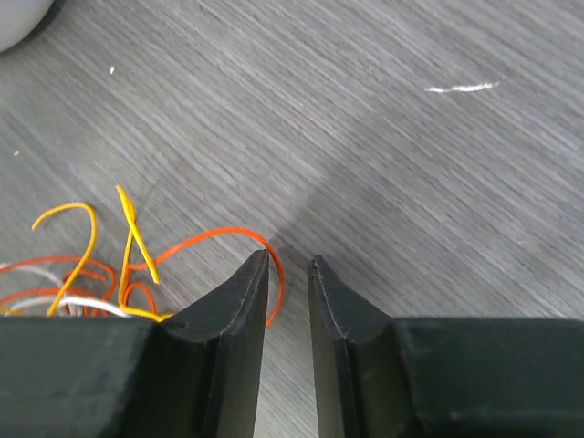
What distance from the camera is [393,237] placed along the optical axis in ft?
0.473

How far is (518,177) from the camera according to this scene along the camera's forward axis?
13.2 centimetres

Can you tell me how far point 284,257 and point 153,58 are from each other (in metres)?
0.112

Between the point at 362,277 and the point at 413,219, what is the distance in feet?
0.103

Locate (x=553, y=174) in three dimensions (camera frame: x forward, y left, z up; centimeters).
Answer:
(12.9, -9.5, 1.6)

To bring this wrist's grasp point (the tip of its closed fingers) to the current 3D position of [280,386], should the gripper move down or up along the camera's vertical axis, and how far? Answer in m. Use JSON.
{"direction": "down", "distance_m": 0.057}

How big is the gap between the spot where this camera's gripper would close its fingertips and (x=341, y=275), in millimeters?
24

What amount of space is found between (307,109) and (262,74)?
0.085 ft

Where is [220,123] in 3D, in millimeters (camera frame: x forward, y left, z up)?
(160, 33, 43)

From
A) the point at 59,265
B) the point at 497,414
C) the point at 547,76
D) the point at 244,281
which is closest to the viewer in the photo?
the point at 497,414

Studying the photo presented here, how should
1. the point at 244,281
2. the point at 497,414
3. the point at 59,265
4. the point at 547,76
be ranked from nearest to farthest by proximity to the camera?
the point at 497,414, the point at 244,281, the point at 547,76, the point at 59,265

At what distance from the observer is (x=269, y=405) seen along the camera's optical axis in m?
0.160

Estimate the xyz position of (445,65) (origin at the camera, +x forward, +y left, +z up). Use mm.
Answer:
(137, -59, 59)

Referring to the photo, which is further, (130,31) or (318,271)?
(130,31)

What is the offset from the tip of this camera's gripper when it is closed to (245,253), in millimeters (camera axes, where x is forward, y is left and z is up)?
(11, 19, 3)

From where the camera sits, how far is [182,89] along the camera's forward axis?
0.539 ft

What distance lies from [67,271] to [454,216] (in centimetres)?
18.8

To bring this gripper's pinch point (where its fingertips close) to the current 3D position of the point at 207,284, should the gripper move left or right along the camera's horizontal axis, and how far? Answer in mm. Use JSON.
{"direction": "left", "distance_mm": 37}

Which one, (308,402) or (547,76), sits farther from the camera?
(308,402)

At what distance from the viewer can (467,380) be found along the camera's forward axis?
0.031 m

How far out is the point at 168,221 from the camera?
16.9 cm

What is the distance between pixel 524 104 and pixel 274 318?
130mm

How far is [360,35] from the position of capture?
14.4 cm

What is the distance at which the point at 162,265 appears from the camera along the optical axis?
171 mm

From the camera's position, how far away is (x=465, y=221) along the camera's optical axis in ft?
0.450

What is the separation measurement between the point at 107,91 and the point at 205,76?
0.054 m

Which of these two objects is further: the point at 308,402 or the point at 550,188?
the point at 308,402
